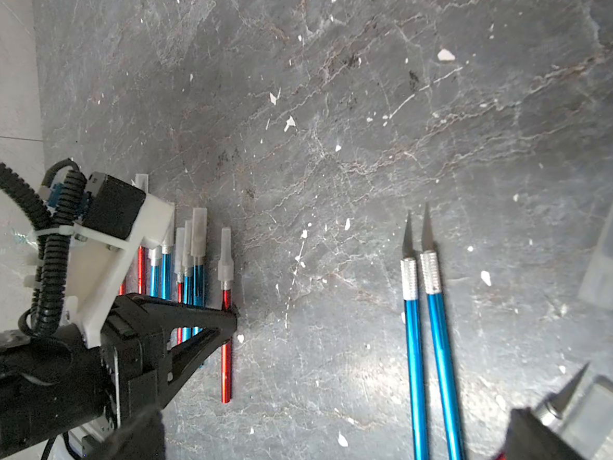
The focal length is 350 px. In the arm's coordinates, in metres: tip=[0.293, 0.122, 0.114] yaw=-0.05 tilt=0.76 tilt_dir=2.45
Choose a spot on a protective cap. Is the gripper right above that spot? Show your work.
Protective cap: at (227, 232)
Going straight down, the gripper lands at: (466, 324)
Gap right in the image ≈ -0.197 m
Gap up in the image ≈ 0.036 m
Image right, in the arm's axes = (cos(yaw), sin(yaw)) = (cos(-0.05), sin(-0.05)) = (0.999, -0.050)
Image up, in the arm's axes = (-sin(yaw), cos(yaw)) = (0.050, 0.999)
Move = gap right × image right + gap up × image up = -0.197 × (0.999, -0.050) + 0.036 × (0.050, 0.999) = (-0.195, 0.046) m
New position = tip + move = (0.293, 0.122) + (-0.195, 0.046) = (0.098, 0.168) m
Length of the move = √((-0.195)² + 0.046²) = 0.200 m
Lined up (within 0.02 m)? 0.200 ≥ 0.02, so no
